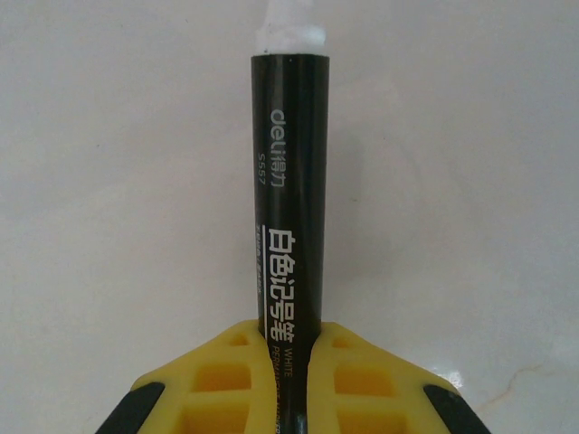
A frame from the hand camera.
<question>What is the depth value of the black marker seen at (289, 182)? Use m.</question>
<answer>The camera is 0.063 m from the black marker seen at (289, 182).</answer>
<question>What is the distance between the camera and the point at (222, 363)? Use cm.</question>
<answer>Around 7.1 cm.</answer>
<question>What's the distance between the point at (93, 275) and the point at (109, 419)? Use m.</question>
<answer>It comes to 0.074 m.</answer>
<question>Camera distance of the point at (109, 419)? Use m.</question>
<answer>That's 0.054 m.</answer>
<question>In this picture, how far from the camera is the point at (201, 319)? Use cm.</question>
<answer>11.6 cm from the camera.</answer>
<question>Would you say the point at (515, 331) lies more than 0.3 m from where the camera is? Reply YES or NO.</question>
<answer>NO</answer>
